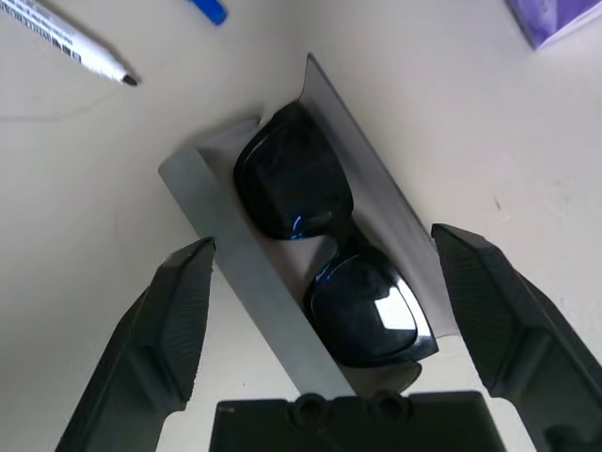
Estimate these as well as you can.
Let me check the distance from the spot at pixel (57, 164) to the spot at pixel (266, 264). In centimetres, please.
11.5 centimetres
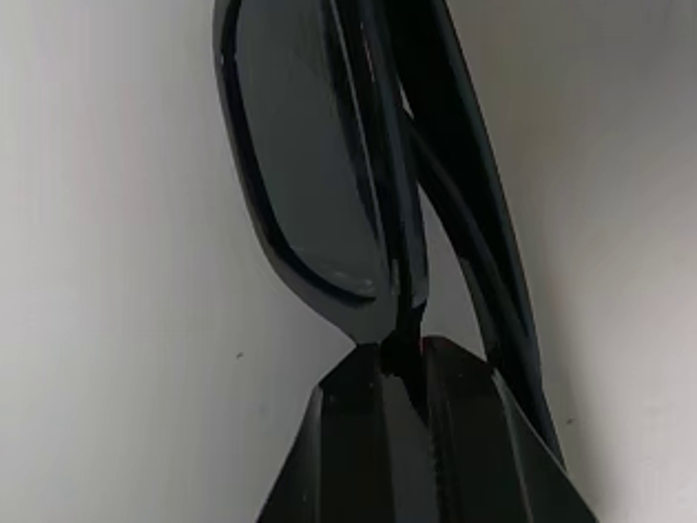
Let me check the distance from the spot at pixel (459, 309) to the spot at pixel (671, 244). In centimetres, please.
3.7 centimetres
